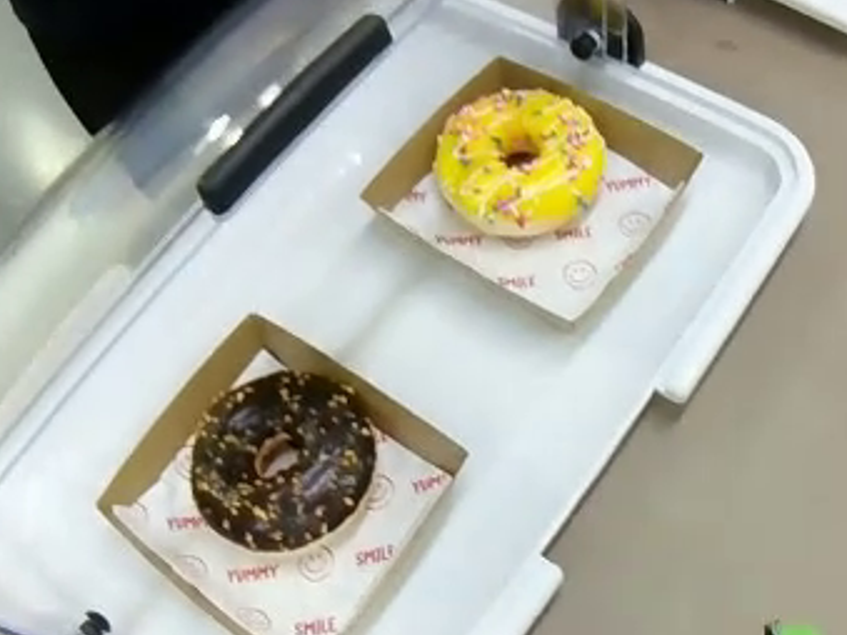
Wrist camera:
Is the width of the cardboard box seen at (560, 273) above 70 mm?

yes

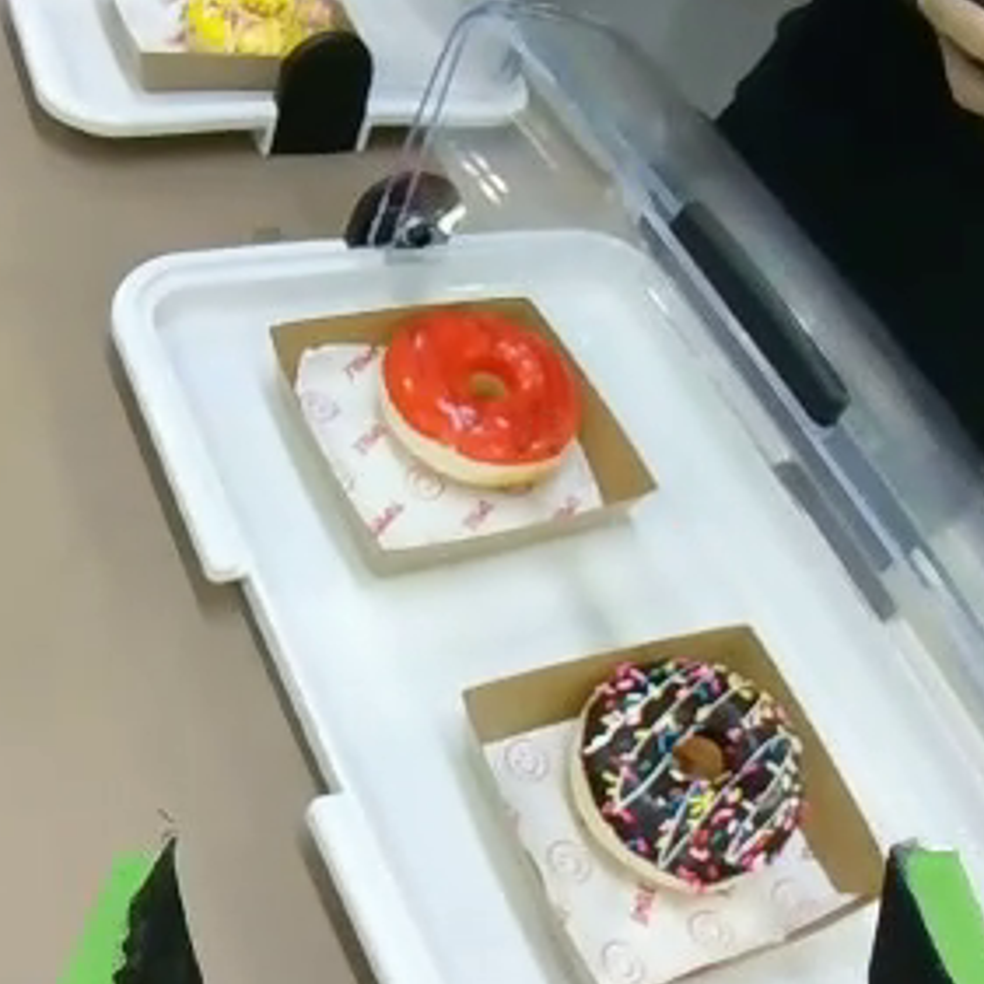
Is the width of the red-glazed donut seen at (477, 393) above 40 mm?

yes

